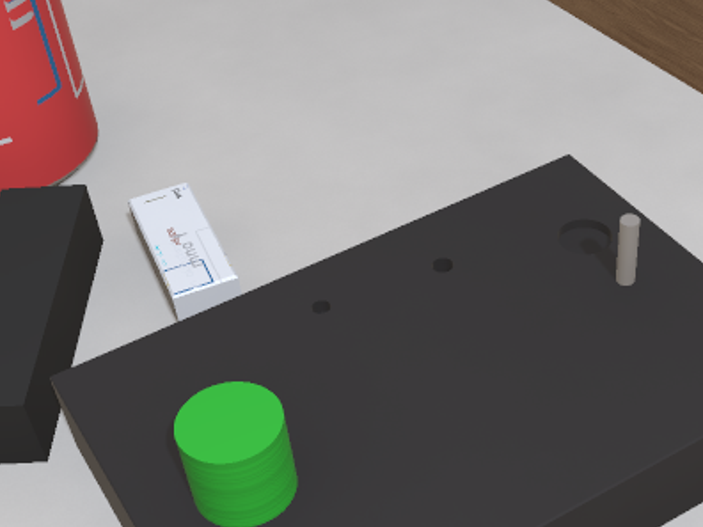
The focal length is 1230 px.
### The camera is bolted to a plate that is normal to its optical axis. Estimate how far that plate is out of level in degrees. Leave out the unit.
50

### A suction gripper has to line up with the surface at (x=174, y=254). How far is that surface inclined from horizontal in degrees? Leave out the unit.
0

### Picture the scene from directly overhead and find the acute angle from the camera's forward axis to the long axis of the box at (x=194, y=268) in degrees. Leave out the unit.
17

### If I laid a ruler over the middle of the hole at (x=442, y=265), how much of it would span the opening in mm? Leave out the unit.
6

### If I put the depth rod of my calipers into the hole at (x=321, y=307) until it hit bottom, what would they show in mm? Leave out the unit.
4

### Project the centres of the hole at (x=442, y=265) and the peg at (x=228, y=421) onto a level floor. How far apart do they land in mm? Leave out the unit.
91

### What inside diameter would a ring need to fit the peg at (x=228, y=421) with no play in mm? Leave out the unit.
25

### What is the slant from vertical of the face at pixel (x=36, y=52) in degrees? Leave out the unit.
0

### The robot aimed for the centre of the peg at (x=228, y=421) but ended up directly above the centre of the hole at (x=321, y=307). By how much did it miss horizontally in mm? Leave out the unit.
64

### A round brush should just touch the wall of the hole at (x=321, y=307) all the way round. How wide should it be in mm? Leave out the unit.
5

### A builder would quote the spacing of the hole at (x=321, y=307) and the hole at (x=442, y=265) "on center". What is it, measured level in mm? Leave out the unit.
37

